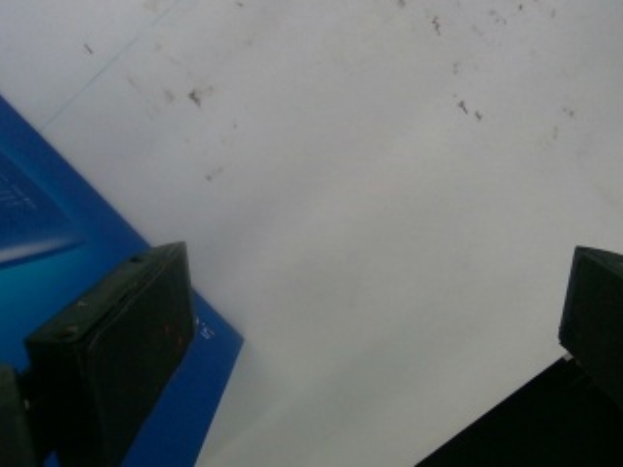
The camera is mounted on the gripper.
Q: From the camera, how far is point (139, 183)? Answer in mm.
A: It's roughly 273 mm from the lens.
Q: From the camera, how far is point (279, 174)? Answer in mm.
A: It's roughly 266 mm from the lens.
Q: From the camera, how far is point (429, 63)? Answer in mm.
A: It's roughly 253 mm from the lens.
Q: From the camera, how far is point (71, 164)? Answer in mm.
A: It's roughly 277 mm from the lens.
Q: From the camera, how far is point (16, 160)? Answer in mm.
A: It's roughly 238 mm from the lens.
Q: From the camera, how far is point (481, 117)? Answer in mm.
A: It's roughly 261 mm from the lens.
